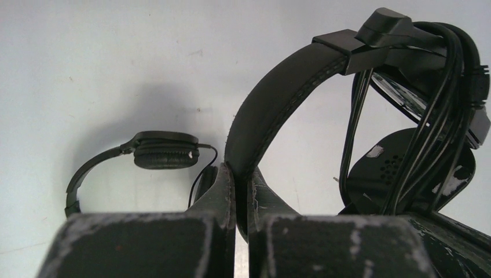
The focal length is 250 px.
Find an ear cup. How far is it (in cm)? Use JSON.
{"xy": [164, 156], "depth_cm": 24.3}
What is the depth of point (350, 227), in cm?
3.3
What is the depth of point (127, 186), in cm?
29.9
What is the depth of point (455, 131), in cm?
13.0
